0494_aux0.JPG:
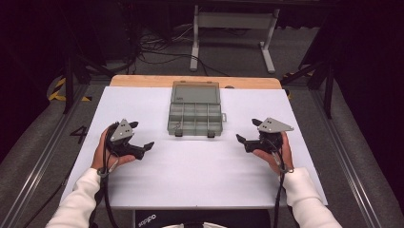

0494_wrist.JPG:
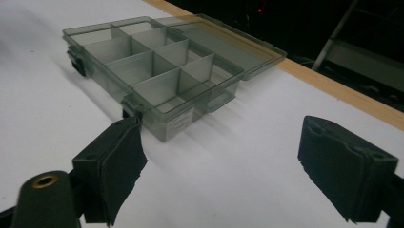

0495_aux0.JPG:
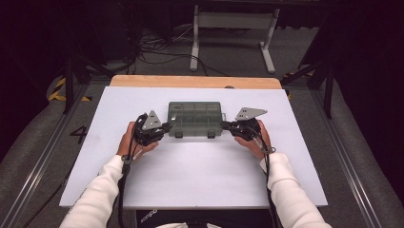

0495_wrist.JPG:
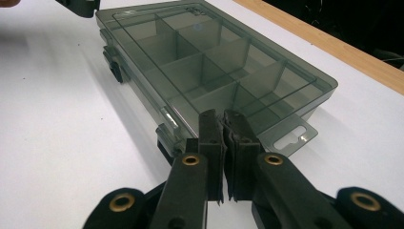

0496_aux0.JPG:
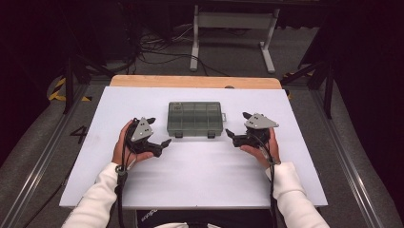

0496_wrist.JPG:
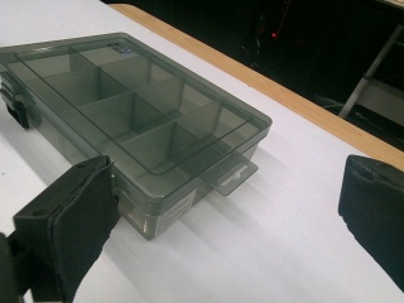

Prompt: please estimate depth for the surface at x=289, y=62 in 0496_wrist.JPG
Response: The camera is 176.6 cm from the surface at x=289, y=62 in 0496_wrist.JPG.

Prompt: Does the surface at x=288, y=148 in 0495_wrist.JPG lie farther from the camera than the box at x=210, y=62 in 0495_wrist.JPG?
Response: no

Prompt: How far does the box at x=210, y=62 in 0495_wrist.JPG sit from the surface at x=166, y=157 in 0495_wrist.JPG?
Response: 9.1 cm

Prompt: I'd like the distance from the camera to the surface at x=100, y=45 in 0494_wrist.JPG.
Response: Maybe 25.3 cm.

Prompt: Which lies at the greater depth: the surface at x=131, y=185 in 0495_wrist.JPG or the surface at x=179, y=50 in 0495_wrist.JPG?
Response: The surface at x=179, y=50 in 0495_wrist.JPG is further away.

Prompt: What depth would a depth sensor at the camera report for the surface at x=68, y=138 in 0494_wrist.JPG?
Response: 19.6 cm, roughly.

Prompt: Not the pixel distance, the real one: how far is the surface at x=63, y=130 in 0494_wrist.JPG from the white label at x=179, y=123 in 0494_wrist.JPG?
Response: roughly 11.3 cm

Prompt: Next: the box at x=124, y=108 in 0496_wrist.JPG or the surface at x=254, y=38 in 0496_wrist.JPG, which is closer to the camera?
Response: The box at x=124, y=108 in 0496_wrist.JPG is the nearer one.

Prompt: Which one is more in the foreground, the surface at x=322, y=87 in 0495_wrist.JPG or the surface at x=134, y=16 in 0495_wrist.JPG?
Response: the surface at x=322, y=87 in 0495_wrist.JPG

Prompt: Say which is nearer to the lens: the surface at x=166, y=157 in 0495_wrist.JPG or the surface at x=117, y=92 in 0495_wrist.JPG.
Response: The closer one is the surface at x=166, y=157 in 0495_wrist.JPG.

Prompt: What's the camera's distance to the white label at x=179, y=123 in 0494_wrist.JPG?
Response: It's roughly 20.5 cm from the lens.

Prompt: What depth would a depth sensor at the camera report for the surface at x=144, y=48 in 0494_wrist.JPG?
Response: It's 26.5 cm away.

